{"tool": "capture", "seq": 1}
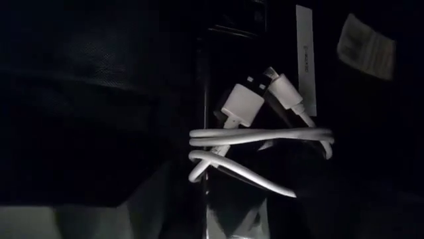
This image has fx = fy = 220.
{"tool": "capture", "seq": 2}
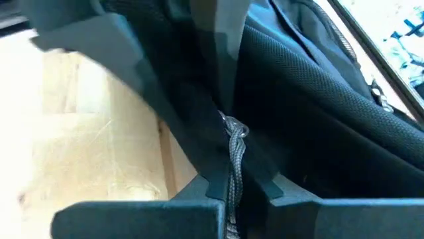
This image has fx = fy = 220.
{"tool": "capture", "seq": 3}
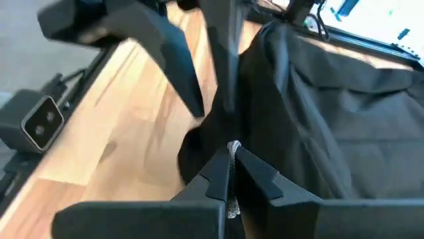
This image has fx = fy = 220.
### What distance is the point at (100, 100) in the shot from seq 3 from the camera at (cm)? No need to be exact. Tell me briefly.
28cm, roughly.

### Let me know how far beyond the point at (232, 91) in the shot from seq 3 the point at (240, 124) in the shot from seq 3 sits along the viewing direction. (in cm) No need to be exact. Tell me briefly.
It's 5cm deeper.

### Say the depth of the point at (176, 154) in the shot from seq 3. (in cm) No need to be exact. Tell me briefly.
26cm.

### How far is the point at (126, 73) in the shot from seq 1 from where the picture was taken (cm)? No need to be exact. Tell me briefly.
Close to 9cm.

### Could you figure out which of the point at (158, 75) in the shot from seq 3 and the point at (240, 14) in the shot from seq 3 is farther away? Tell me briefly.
The point at (158, 75) in the shot from seq 3, by depth.

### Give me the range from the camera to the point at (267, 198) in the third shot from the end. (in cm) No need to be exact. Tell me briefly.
It's about 11cm away.

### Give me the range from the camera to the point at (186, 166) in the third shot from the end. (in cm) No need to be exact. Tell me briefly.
10cm or so.

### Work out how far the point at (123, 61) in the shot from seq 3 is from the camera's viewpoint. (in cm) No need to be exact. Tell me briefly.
34cm, roughly.

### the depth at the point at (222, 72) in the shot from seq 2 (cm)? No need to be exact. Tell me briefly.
Roughly 11cm from the viewpoint.

